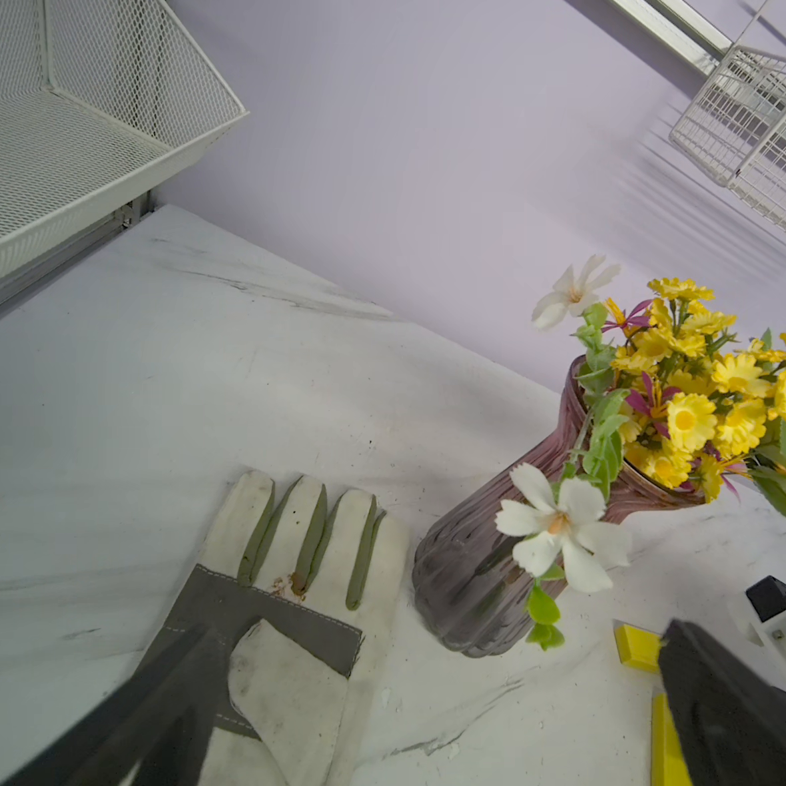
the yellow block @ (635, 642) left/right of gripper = right
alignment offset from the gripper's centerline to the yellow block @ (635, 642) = 173 mm right / 294 mm down
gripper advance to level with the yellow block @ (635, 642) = 214 mm
